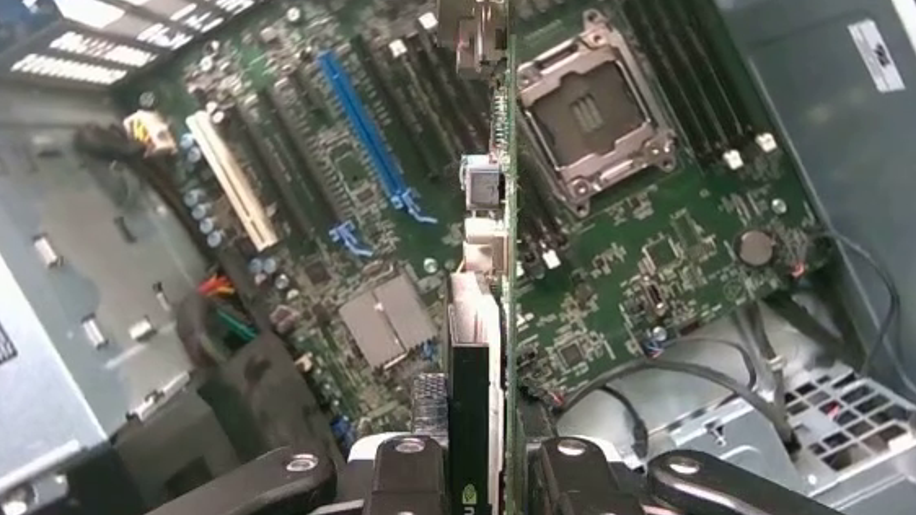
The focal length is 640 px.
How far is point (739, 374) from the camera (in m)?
0.389
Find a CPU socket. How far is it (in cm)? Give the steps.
Pixel: (597, 121)
Edge pixels: (556, 48), (623, 180)
Span in the image = sqrt((623 - 556)^2 + (180 - 48)^2) = 148 px
Actual span ≈ 8.4 cm
Distance from the camera = focal length * actual span / span in the image = 640 * 8.4 / 148 = 36.3 cm
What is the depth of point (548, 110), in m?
0.366
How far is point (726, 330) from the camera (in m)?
0.387
